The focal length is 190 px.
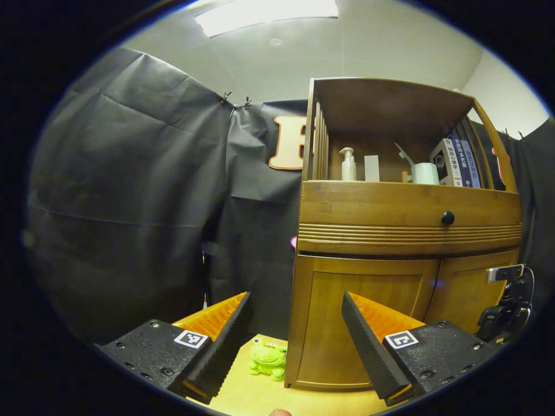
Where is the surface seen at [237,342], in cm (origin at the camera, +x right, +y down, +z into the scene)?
(-3.0, 10.0, 8.9)

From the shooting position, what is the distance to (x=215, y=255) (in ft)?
2.084

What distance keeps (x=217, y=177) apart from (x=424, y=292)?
0.725 meters

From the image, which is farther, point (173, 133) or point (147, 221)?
point (173, 133)

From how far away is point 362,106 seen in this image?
0.508 metres

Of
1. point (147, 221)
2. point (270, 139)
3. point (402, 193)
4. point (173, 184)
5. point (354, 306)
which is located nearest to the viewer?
point (354, 306)

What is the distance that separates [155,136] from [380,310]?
672 millimetres

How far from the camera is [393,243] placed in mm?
256

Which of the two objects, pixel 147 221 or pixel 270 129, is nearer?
pixel 147 221

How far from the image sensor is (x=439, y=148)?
42.7 cm

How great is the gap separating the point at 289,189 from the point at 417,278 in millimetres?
556

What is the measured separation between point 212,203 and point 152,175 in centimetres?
24.2

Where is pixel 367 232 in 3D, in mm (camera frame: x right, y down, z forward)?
(149, 47, 278)

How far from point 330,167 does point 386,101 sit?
372 millimetres

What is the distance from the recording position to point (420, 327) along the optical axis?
0.183 feet

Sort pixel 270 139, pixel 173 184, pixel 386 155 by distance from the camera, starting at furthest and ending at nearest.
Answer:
pixel 270 139 > pixel 386 155 > pixel 173 184

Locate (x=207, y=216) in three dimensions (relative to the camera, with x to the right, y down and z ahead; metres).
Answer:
(-0.238, 0.034, 0.599)

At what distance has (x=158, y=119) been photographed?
45.2 cm

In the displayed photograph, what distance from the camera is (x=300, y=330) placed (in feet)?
0.967

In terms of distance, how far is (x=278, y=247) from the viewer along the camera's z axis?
2.174 feet

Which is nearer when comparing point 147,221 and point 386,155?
point 147,221

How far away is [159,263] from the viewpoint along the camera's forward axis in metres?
0.430

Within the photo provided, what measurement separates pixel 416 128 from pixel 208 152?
83.7 cm
